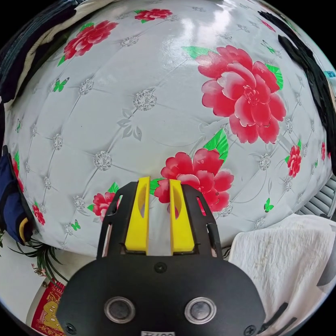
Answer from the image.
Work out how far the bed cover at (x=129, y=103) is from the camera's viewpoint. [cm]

14.2 cm

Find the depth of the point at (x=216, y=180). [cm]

16.4 cm

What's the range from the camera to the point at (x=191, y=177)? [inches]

6.4 in

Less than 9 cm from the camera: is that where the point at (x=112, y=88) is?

no

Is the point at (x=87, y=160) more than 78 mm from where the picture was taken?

yes

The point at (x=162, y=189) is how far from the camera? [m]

0.168 m

